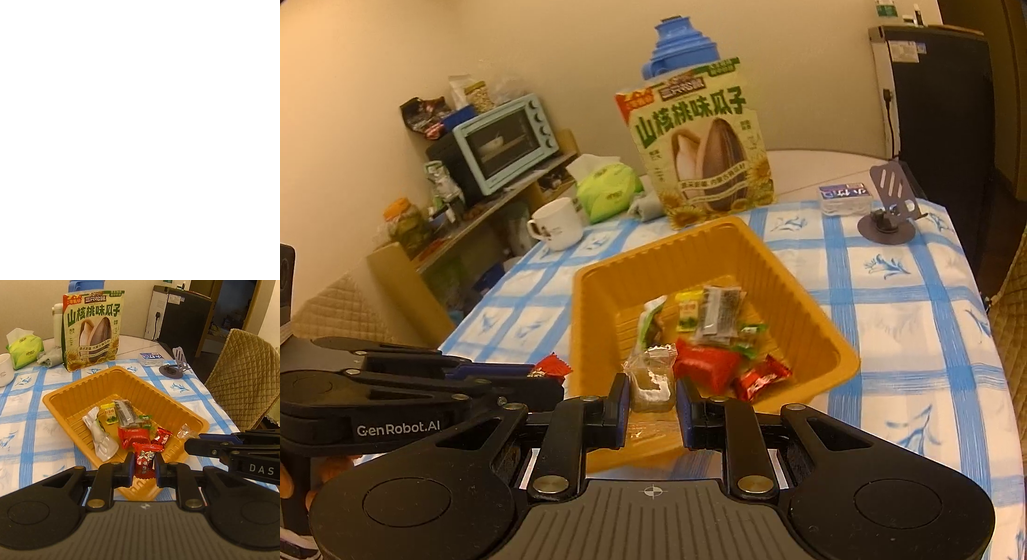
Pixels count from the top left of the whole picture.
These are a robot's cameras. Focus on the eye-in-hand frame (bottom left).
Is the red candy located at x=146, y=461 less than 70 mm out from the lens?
no
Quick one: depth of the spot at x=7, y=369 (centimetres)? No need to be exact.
The spot at x=7, y=369 is at a depth of 37 cm.
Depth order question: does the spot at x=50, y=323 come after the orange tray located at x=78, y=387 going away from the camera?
yes
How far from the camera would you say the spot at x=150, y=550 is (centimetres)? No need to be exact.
The camera sees the spot at x=150, y=550 at a depth of 4 cm.
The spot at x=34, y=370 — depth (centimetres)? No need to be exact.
The spot at x=34, y=370 has a depth from the camera of 47 cm.
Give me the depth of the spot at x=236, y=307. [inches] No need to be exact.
The spot at x=236, y=307 has a depth from the camera of 121 in.
